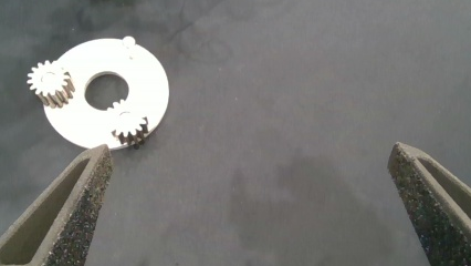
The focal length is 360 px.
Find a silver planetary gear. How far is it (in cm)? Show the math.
Pixel: (49, 78)
Opposite edges: (37, 66), (67, 101)
Size in pixels = sqrt((67 - 37)**2 + (101 - 66)**2) = 46 px
Physical size ~ 4.7 cm
Distance = focal length * physical size / size in pixels = 360 * 4.7 / 46 = 36.8 cm
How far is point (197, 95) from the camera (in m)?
0.416
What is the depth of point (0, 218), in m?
0.360
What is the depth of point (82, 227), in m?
0.098
